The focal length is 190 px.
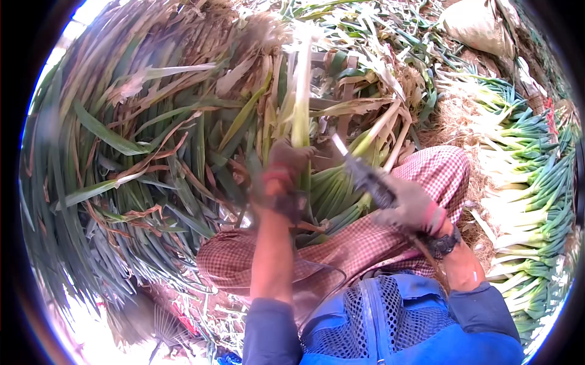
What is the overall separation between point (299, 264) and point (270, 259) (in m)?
0.111

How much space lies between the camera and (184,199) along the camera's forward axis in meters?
0.406

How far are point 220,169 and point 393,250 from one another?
49.9 centimetres

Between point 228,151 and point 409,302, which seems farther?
point 228,151

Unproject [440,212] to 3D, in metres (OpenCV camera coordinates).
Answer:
(0.226, 0.046, 0.249)

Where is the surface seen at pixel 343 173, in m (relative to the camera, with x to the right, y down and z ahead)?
(0.105, -0.032, 0.498)

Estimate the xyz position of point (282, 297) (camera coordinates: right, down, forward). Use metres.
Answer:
(-0.038, 0.191, 0.274)

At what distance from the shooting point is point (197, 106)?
15.56 inches

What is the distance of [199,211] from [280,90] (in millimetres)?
421

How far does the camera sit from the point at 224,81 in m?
0.435

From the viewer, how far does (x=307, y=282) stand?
14.41 inches

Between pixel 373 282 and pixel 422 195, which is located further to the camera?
pixel 422 195

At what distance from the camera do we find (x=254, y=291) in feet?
0.901

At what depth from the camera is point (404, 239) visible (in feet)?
1.086

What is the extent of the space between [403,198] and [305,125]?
0.267 m

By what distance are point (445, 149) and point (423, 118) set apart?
0.450m

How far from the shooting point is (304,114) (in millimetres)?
419

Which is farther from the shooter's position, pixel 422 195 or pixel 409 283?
pixel 422 195

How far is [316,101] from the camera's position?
541 mm

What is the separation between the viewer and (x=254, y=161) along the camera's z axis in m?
0.508

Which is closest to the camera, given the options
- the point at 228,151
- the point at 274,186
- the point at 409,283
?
the point at 409,283

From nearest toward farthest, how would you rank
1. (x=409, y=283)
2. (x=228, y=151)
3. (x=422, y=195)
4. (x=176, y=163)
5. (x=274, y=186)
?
(x=409, y=283) → (x=422, y=195) → (x=274, y=186) → (x=176, y=163) → (x=228, y=151)

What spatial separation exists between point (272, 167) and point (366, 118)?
420 millimetres
